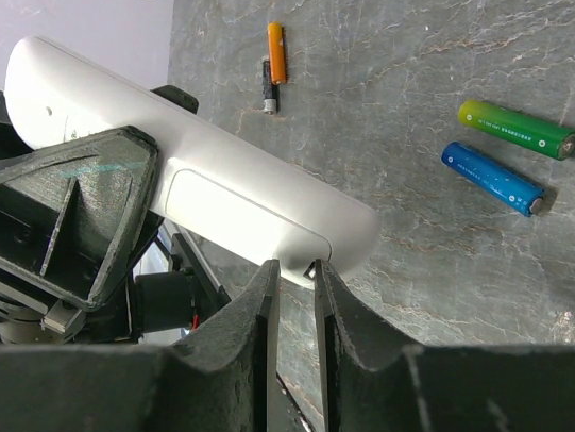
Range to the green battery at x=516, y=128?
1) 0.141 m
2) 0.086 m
1
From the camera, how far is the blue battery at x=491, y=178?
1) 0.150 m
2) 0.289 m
1
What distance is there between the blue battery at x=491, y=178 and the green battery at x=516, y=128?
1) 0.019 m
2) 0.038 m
1
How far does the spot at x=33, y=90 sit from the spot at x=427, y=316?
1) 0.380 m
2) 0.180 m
2
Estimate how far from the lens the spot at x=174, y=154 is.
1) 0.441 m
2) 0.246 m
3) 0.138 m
3
